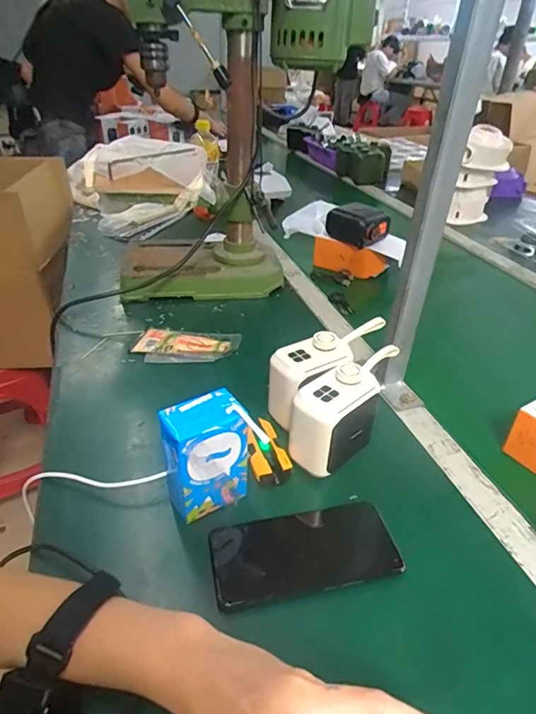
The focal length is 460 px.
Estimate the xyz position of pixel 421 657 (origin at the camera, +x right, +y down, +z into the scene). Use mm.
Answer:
(111, 217, 335)

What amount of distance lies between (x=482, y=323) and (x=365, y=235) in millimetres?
491

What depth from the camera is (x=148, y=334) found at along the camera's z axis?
69.2 cm

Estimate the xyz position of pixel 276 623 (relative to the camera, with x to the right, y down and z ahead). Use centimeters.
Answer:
(0.6, 20.3, 35.2)

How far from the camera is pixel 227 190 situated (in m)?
0.818

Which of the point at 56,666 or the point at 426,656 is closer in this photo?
the point at 56,666

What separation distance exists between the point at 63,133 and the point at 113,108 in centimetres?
54.5

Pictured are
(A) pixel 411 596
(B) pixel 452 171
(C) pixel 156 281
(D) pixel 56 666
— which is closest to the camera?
(D) pixel 56 666

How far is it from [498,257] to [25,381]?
1202 mm

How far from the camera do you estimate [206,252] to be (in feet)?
2.972

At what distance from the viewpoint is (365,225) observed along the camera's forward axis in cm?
82.8

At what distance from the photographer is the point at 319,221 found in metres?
1.004

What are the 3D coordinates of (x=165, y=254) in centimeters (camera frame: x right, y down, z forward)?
(-19.5, -19.5, 88.4)

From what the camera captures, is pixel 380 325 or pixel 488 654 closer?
pixel 488 654

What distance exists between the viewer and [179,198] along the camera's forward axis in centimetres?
71.9

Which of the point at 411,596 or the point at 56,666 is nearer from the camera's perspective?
the point at 56,666

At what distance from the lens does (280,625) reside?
0.351 m

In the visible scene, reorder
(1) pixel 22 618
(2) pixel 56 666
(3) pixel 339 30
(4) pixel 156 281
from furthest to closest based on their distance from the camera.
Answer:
(4) pixel 156 281, (3) pixel 339 30, (1) pixel 22 618, (2) pixel 56 666

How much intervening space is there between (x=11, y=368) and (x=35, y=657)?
1073 mm

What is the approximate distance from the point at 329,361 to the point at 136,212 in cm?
78.7

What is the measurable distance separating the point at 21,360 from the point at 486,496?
1.137m

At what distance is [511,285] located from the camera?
1098 mm

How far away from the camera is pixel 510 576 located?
15.42 inches
